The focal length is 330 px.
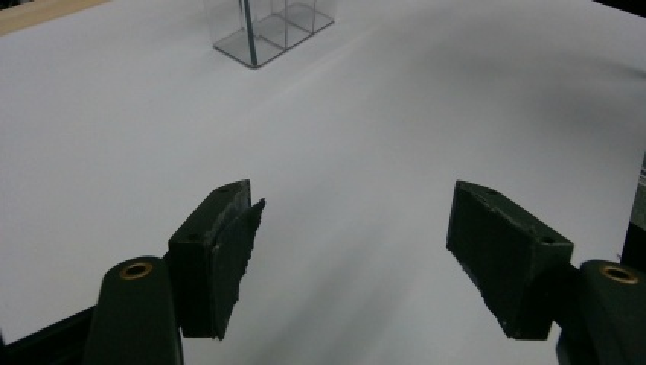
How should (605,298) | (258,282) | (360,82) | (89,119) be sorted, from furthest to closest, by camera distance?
(360,82), (89,119), (258,282), (605,298)

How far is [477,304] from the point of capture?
18.7 cm

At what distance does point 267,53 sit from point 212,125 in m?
0.09

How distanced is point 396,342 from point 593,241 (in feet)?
0.51

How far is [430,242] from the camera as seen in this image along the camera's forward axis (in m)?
0.21

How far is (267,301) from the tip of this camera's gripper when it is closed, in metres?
0.10

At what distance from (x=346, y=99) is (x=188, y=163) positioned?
13.9 cm

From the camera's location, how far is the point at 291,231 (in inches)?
8.07

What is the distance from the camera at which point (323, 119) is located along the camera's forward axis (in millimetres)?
267

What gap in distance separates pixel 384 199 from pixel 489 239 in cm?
14.3

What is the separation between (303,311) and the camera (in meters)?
0.18

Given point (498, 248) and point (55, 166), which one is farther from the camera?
point (55, 166)

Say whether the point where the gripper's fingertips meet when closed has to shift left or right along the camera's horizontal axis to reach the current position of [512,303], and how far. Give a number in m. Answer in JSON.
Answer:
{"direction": "right", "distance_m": 0.033}

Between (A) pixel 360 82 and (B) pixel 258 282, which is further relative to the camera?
(A) pixel 360 82

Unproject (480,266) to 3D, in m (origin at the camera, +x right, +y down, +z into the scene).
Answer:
(0.042, 0.022, 0.086)

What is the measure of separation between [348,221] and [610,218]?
0.617 ft

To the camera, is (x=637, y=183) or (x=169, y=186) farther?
(x=637, y=183)

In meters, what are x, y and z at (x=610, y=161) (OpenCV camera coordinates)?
(0.234, -0.016, 0.265)

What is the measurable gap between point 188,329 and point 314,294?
0.388 feet

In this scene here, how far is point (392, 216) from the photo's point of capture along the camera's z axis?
0.713ft

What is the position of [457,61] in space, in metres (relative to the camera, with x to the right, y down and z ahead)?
(0.138, -0.122, 0.333)

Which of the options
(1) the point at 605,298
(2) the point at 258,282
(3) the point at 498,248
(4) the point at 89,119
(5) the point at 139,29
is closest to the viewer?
(1) the point at 605,298

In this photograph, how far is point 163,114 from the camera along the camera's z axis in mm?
256

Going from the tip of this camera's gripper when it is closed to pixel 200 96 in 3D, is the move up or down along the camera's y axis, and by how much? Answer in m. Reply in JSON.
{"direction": "up", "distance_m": 0.077}

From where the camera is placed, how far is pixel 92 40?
1.008 ft

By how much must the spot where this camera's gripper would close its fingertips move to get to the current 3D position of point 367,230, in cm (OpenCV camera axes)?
(1.9, 2.4, 9.8)

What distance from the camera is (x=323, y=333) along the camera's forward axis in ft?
0.56
